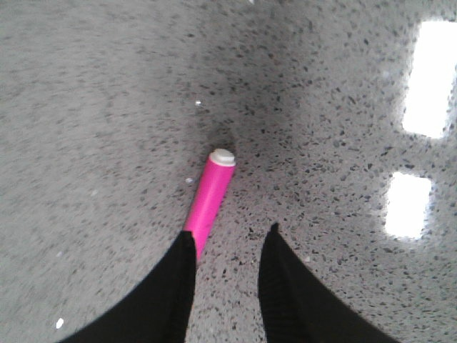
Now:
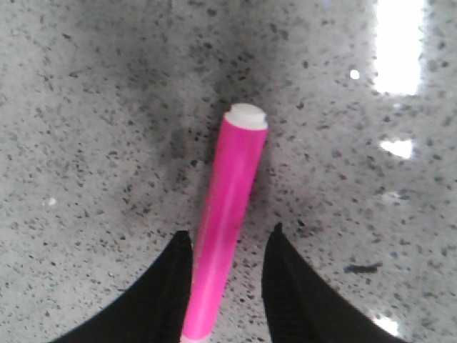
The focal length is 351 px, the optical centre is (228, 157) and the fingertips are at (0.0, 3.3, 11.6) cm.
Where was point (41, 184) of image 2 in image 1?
[90, 180]
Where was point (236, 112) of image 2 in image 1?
[217, 154]
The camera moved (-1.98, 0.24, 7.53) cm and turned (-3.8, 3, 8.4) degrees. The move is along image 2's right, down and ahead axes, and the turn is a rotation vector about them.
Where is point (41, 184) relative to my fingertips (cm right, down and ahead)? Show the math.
Match in image 1: (90, 180)
Lens distortion: small
With the camera's turn undone = (90, 180) rotated by (3.8, -3, -8.4) degrees = (72, 179)
Parallax in x = 72 - 41 = 31 px
Pixels from centre = 72 - 228 = -156 px
Depth = (focal length * move right - pixels from centre * move ahead) / parallax = (351 * (-1.98) - (-156) * 7.53) / 31 = (-694.98 - (-1174.68)) / 31 = 479.7 / 31 = 15.5 cm
Right of the camera = (x - centre x) * depth / focal length = (41 - 228) * 15.5 / 351 = -8.3 cm
Down from the camera = (y - centre y) * depth / focal length = (184 - 157) * 15.5 / 351 = 1.2 cm
From the fingertips = (right, down, depth) - fingertips = (-8.3, 1.2, 15.5) - (0.0, 3.3, 11.6) = (-8.3, -2.1, 3.9) cm
If I closed now, would that point be between the fingertips? no
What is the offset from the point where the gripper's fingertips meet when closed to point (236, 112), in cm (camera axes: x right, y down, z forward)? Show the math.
Match in image 1: (217, 154)
Lens distortion: small
With the camera's turn undone = (217, 154) rotated by (3.8, -3, -8.4) degrees = (197, 134)
Parallax in x = 197 - 236 = -39 px
Pixels from centre = 197 - 228 = -31 px
Depth = (focal length * move right - pixels from centre * move ahead) / parallax = (351 * (-1.98) - (-31) * 7.53) / (-39) = (-694.98 - (-233.43)) / (-39) = -461.55 / (-39) = 11.8 cm
Right of the camera = (x - centre x) * depth / focal length = (236 - 228) * 11.8 / 351 = 0.3 cm
Down from the camera = (y - centre y) * depth / focal length = (112 - 157) * 11.8 / 351 = -1.5 cm
From the fingertips = (right, down, depth) - fingertips = (0.3, -1.5, 11.8) - (0.0, 3.3, 11.6) = (0.3, -4.8, 0.2) cm
If I closed now, would that point be between the fingertips? no
